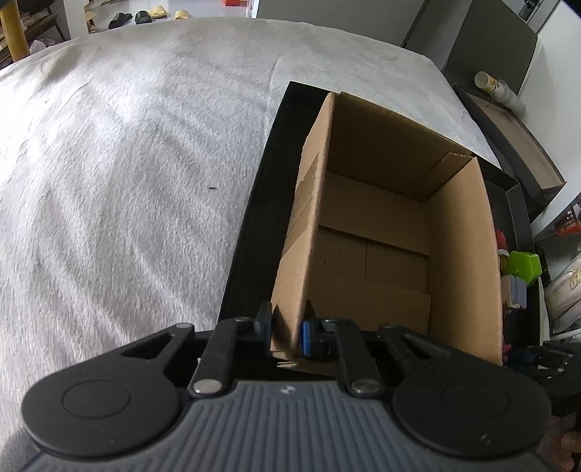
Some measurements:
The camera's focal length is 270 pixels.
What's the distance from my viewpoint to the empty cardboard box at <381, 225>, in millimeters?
approx. 215 mm
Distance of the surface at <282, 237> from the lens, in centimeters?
approx. 19.9 cm
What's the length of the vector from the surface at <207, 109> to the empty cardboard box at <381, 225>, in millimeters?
approx. 215 mm
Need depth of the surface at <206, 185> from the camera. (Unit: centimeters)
approx. 19.9 cm
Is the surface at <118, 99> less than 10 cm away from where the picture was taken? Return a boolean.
false
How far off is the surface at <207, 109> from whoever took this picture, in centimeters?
approx. 23.0 cm
